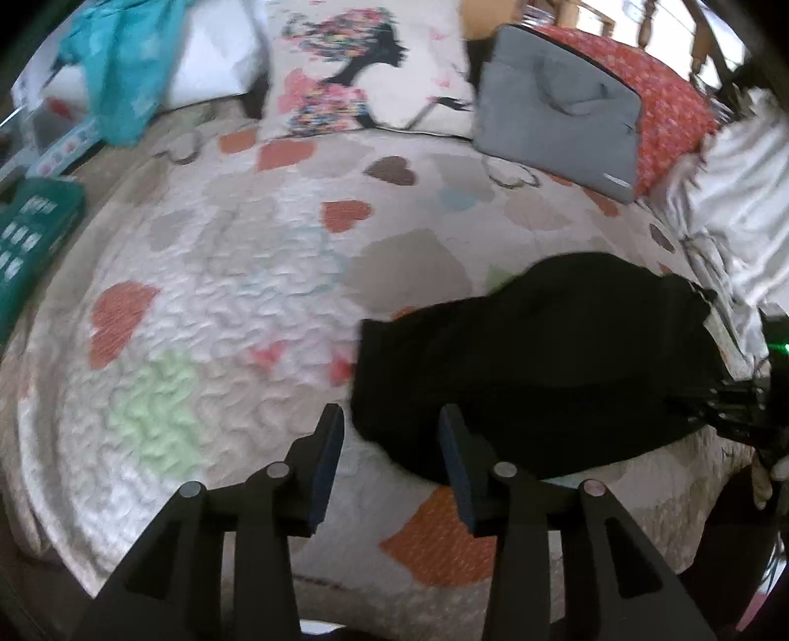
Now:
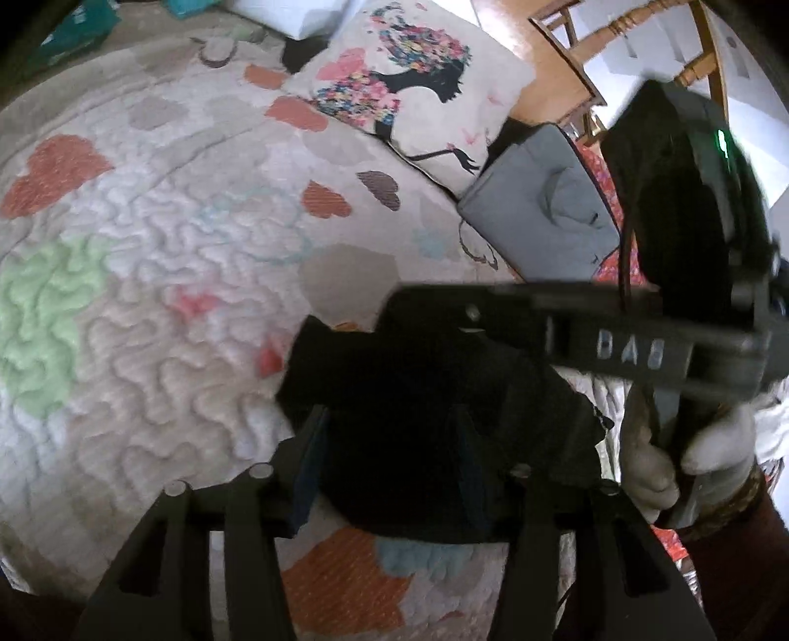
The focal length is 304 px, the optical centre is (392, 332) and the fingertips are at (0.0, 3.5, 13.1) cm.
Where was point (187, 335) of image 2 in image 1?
[270, 379]
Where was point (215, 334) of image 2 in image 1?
[292, 368]
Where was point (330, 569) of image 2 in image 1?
[436, 525]
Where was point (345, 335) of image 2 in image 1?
[402, 321]
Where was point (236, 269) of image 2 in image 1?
[290, 311]
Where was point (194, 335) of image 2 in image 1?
[276, 376]
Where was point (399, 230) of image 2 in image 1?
[423, 200]
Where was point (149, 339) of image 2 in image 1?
[243, 395]
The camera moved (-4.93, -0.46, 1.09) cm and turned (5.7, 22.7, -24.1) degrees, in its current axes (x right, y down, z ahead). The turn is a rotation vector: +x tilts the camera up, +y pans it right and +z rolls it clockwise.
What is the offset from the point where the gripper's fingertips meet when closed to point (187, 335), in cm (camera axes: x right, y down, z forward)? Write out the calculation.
Same point in image 1: (270, 379)
Lens distortion: too large to triangulate
Depth by eye ~ 12.8 cm
Right of the camera ~ -10.4 cm
Down from the camera ~ 0.1 cm
From the fingertips = (right, down, depth) - fingertips = (-10.4, 0.1, 12.8) - (0.0, 3.5, 13.1) = (-10.4, -3.4, -0.3) cm
Between the fingers? no
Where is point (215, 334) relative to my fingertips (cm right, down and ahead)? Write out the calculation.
Same point in image 1: (292, 368)
Lens distortion: too large to triangulate
Depth by eye ~ 14.0 cm
Right of the camera ~ -9.3 cm
Down from the camera ~ 0.1 cm
From the fingertips = (right, down, depth) - fingertips = (-9.3, 0.1, 14.0) - (0.0, 3.5, 13.1) = (-9.3, -3.4, 0.9) cm
Between the fingers? no
